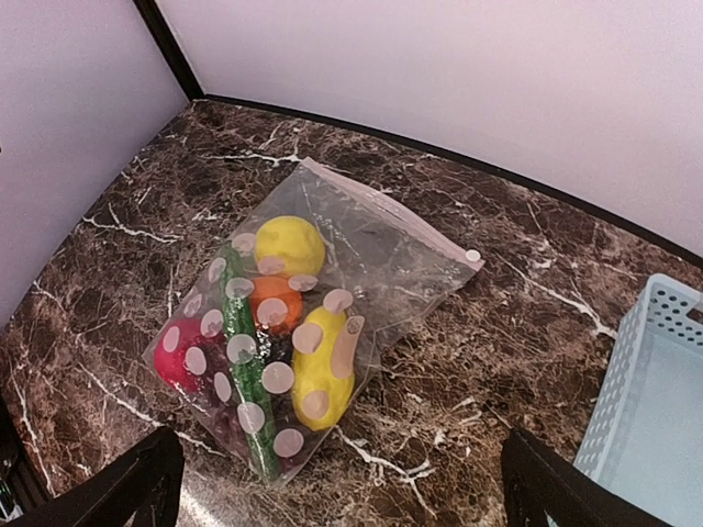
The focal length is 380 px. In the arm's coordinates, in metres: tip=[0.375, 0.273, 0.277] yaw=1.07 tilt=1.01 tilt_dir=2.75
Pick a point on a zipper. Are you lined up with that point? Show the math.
Zipper: at (390, 209)
Going straight down, the gripper lands at: (394, 466)
Error right in the image ~ 0.014 m
Error up in the image ~ 0.295 m
Image right, in the arm's axes = (cos(yaw), sin(yaw)) = (cos(1.07), sin(1.07)) = (0.480, 0.877)
Image up, in the arm's axes = (-sin(yaw), cos(yaw)) = (-0.877, 0.480)
Move = error right * image right + error up * image up = 0.014 * (0.480, 0.877) + 0.295 * (-0.877, 0.480) = (-0.252, 0.154) m
Target = tip + move = (0.375, 0.273) + (-0.252, 0.154) = (0.123, 0.427) m
Length of the move = sqrt((-0.252)**2 + 0.154**2) = 0.295 m
Lined up (within 0.02 m)? 0.295 >= 0.02, so no
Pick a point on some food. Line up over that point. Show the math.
Food: at (291, 244)
Going straight down, the gripper lands at: (394, 466)
Error right in the image ~ -0.088 m
Error up in the image ~ 0.212 m
Image right, in the arm's axes = (cos(yaw), sin(yaw)) = (cos(1.07), sin(1.07)) = (0.480, 0.877)
Image up, in the arm's axes = (-sin(yaw), cos(yaw)) = (-0.877, 0.480)
Move = error right * image right + error up * image up = -0.088 * (0.480, 0.877) + 0.212 * (-0.877, 0.480) = (-0.228, 0.025) m
Target = tip + move = (0.375, 0.273) + (-0.228, 0.025) = (0.147, 0.298) m
Length of the move = sqrt((-0.228)**2 + 0.025**2) = 0.229 m
Already lined up (within 0.02 m)? 0.229 >= 0.02, so no
